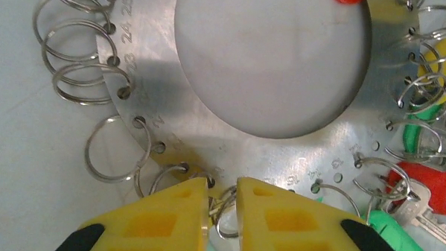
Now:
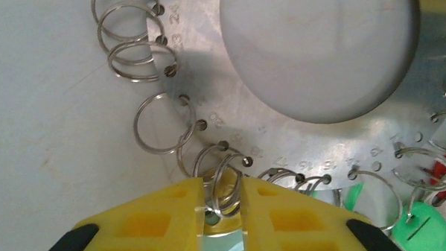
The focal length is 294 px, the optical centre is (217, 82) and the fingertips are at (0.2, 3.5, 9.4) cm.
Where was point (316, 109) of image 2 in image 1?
[276, 125]
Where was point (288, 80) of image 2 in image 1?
[247, 96]
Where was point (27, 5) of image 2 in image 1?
out of view
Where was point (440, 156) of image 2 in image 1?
[395, 166]
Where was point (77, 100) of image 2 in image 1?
[16, 125]
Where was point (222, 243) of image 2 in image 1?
out of view
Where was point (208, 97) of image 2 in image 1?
[165, 118]
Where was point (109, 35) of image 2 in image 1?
[56, 55]
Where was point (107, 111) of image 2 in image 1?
[53, 137]
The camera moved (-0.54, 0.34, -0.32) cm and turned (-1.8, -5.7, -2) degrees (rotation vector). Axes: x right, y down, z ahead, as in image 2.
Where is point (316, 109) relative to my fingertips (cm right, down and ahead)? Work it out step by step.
In image 1: (276, 125)
Lens distortion: small
With the camera's turn undone = (276, 125) rotated by (1.8, 5.7, 2) degrees = (305, 119)
Parallax in x = 305 - 316 = -11 px
Pixels from centre = 305 - 217 = 88 px
Depth = (focal length · move right - pixels from centre · move ahead) / parallax = (294 · (-0.54) - 88 · (-0.32)) / (-11) = (-158.76 - (-28.16)) / (-11) = -130.6 / (-11) = 11.9 cm
Right of the camera = (x - centre x) · depth / focal length = (316 - 217) · 11.9 / 294 = 4.0 cm
Down from the camera = (y - centre y) · depth / focal length = (109 - 82) · 11.9 / 294 = 1.1 cm
From the fingertips = (right, down, depth) - fingertips = (4.0, 1.1, 11.9) - (0.2, 3.5, 9.4) = (3.8, -2.4, 2.5) cm
Between the fingers? no
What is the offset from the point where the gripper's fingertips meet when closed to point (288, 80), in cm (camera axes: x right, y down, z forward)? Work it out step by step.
In image 1: (247, 96)
Lens distortion: small
With the camera's turn undone = (247, 96) rotated by (1.8, 5.7, 2) degrees = (277, 88)
Parallax in x = 277 - 288 = -11 px
Pixels from centre = 277 - 217 = 60 px
Depth = (focal length · move right - pixels from centre · move ahead) / parallax = (294 · (-0.54) - 60 · (-0.32)) / (-11) = (-158.76 - (-19.2)) / (-11) = -139.56 / (-11) = 12.7 cm
Right of the camera = (x - centre x) · depth / focal length = (288 - 217) · 12.7 / 294 = 3.1 cm
Down from the camera = (y - centre y) · depth / focal length = (80 - 82) · 12.7 / 294 = -0.1 cm
From the fingertips = (right, down, depth) - fingertips = (3.1, -0.1, 12.7) - (0.2, 3.5, 9.4) = (2.9, -3.6, 3.3) cm
Between the fingers? no
